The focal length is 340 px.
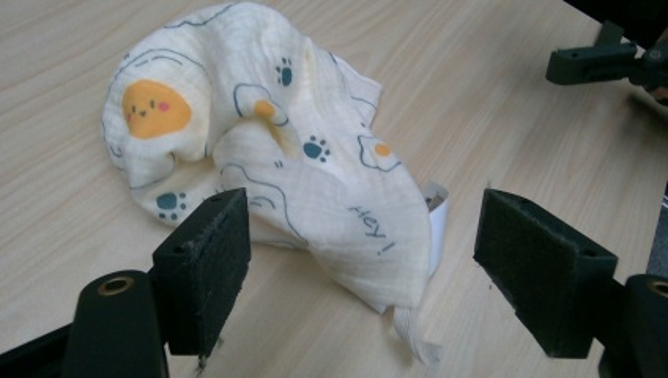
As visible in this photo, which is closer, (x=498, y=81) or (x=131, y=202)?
(x=131, y=202)

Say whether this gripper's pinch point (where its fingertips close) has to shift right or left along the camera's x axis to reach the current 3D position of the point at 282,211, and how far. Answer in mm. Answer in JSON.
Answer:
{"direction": "left", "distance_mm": 32}

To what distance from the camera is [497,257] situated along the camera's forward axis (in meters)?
0.092

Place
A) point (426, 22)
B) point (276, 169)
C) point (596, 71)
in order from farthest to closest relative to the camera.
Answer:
1. point (426, 22)
2. point (596, 71)
3. point (276, 169)

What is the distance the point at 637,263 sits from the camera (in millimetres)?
220

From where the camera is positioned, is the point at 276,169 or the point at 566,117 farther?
the point at 566,117

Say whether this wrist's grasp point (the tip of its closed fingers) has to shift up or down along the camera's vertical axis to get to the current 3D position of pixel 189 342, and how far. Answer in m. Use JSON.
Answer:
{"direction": "down", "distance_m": 0.025}

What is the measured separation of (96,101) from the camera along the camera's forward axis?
20.0cm

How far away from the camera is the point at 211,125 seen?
6.56 inches

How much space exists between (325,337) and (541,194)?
0.173 m

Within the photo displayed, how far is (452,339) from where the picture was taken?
179 mm

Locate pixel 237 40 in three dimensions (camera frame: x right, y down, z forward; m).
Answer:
(-0.047, -0.073, 0.167)

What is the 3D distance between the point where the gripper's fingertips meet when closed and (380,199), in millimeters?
68

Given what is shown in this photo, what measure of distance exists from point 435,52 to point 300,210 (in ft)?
0.654

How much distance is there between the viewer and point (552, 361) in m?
0.184

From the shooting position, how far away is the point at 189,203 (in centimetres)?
17.4

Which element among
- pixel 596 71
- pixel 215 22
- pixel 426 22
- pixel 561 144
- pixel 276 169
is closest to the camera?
pixel 276 169

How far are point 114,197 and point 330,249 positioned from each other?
0.119 meters

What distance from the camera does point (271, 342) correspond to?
162 millimetres

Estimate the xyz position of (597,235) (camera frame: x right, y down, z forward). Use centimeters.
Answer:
(17.6, 3.1, 22.4)

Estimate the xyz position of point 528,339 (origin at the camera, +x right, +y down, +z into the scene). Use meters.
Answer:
(0.108, 0.083, 0.186)

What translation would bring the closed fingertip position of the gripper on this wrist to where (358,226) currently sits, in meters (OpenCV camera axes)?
(0.001, 0.010, 0.044)

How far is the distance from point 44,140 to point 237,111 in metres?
0.118

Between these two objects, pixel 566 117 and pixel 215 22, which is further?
pixel 566 117

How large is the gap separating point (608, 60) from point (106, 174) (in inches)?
11.36

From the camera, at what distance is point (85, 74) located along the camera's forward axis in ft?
0.680

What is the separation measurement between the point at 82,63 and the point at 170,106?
0.097 m
